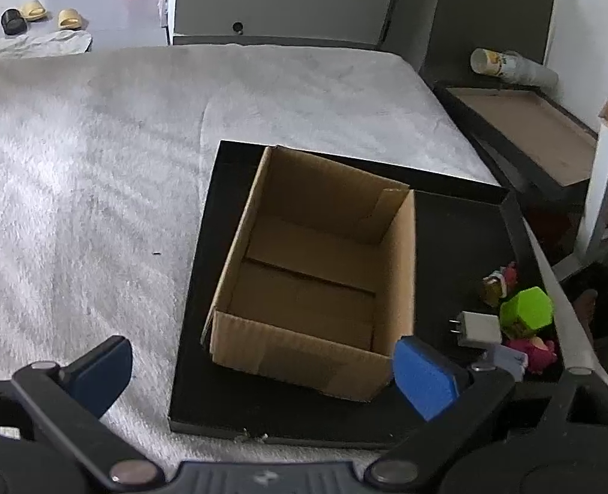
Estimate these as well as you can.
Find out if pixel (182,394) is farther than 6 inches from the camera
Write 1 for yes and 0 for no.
1
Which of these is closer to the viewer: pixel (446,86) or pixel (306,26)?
Pixel (446,86).
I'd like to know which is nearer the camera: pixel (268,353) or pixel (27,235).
Pixel (268,353).
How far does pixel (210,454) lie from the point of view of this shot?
12.3 inches.
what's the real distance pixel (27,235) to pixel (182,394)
9.5 inches.
